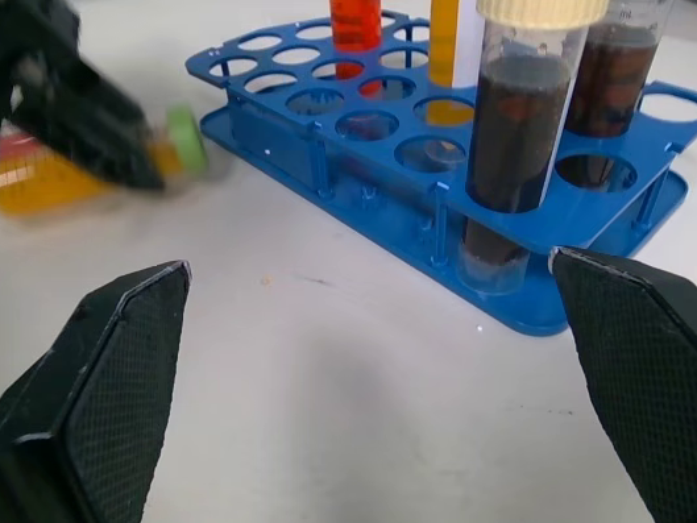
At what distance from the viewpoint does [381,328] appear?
20.3 cm

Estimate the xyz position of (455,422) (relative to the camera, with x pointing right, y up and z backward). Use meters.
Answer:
(0.034, -0.052, -0.172)

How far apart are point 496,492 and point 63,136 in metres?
0.218

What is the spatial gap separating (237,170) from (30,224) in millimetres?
110

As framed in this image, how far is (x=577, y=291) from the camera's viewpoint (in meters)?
0.095

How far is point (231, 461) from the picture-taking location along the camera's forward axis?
6.43 inches

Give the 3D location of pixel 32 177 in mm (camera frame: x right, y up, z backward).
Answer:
(-158, 42, -250)

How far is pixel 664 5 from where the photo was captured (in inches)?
7.07

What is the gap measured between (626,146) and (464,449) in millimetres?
133

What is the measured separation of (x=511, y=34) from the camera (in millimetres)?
144

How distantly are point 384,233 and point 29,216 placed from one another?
18.3cm

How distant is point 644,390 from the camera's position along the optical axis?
0.076 m

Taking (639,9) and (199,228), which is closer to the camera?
(639,9)

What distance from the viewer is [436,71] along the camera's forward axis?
0.254 metres

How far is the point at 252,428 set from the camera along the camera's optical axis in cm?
17.1

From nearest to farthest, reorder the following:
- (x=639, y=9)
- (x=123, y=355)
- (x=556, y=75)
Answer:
(x=123, y=355), (x=556, y=75), (x=639, y=9)

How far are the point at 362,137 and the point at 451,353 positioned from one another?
104 mm

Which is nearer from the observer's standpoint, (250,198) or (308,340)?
(308,340)

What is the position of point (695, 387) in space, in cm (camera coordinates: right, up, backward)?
(4.3, -1.6, -6.7)

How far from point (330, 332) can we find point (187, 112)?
0.470 ft

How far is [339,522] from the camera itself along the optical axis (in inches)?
5.91

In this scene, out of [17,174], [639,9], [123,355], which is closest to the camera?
[123,355]

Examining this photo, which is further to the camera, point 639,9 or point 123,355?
point 639,9
